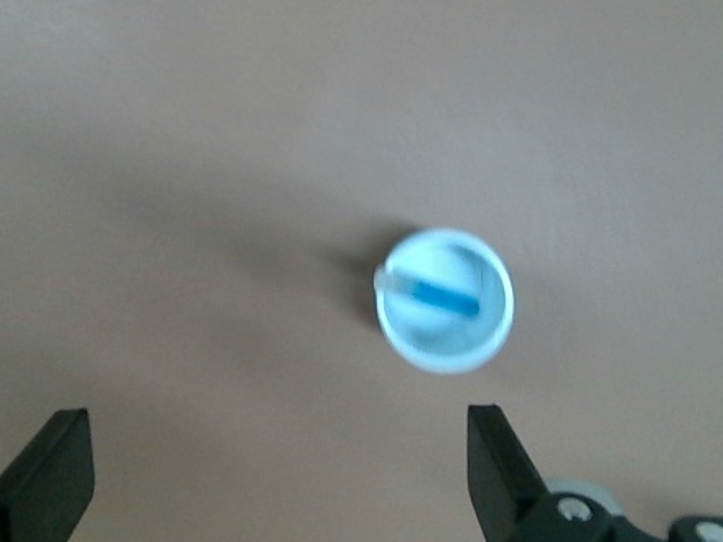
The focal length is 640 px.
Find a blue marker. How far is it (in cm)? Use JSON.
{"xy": [435, 295], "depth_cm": 49.6}
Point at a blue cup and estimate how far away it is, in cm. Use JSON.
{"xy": [488, 333], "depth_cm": 42.6}
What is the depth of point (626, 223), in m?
0.50
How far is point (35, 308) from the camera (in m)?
0.55
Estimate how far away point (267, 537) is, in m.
0.53
